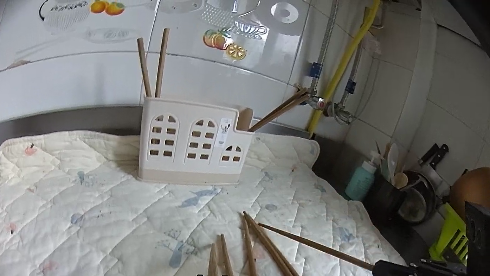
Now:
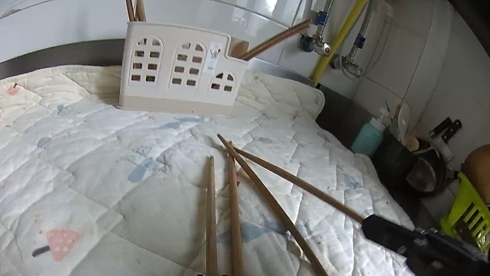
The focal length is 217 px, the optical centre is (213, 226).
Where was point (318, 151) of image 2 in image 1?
[316, 209]
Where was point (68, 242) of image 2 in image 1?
out of view
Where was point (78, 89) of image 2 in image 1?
[96, 155]
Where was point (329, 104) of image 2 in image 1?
[323, 150]
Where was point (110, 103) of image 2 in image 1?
[128, 172]
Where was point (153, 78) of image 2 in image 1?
[170, 153]
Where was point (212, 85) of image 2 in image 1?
[223, 157]
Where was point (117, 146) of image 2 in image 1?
[150, 229]
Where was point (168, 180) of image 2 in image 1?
[201, 264]
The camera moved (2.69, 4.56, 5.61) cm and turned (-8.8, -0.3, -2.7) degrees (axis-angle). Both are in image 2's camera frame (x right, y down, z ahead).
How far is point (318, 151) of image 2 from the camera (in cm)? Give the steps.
Match in image 1: (316, 209)
Lens distortion: too large to triangulate
Depth ≈ 34.6 cm
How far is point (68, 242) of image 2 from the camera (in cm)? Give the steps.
Match in image 1: out of view, so can't triangulate
Depth ≈ 12.3 cm
